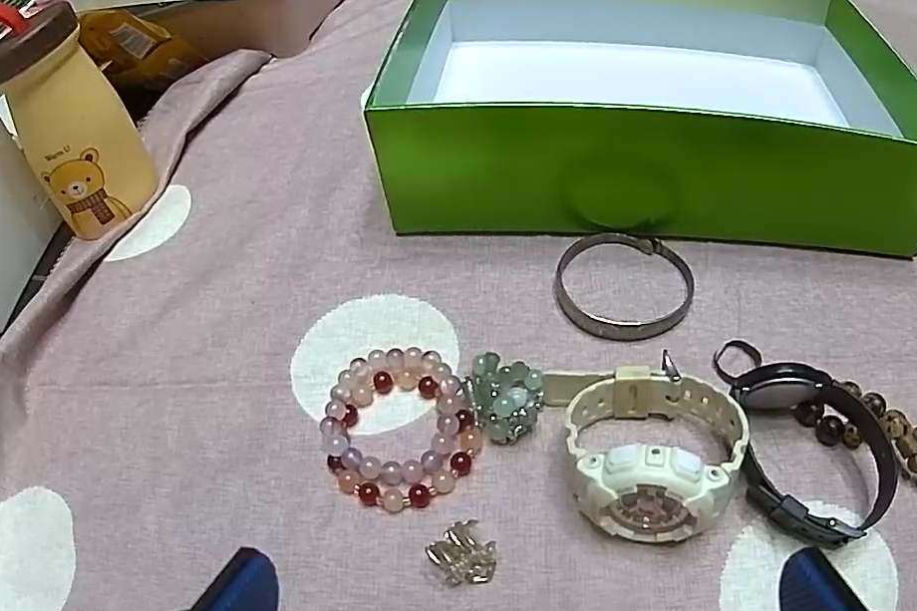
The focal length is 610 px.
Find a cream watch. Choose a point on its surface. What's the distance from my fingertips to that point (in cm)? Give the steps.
Where the fingertips would meet: pixel (524, 536), depth ≈ 13.1 cm
Cream watch: pixel (649, 466), depth ≈ 17.8 cm
Ahead = object depth − fingertip depth = 17.8 − 13.1 = 4.7 cm
Right of the fingertips ≈ 3.7 cm
Down from the fingertips ≈ -0.8 cm
Straight-line distance = √(ahead² + right² + down²) = √(4.7² + 3.7² + (-0.8)²) = 6.0 cm
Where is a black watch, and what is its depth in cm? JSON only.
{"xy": [805, 458], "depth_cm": 22.0}
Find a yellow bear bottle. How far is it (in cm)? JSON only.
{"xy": [71, 128], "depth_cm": 24.7}
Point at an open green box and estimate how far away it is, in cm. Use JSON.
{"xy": [664, 169], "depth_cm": 24.6}
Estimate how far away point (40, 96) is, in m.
0.223
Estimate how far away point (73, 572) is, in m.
0.195
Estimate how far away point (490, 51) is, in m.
0.381
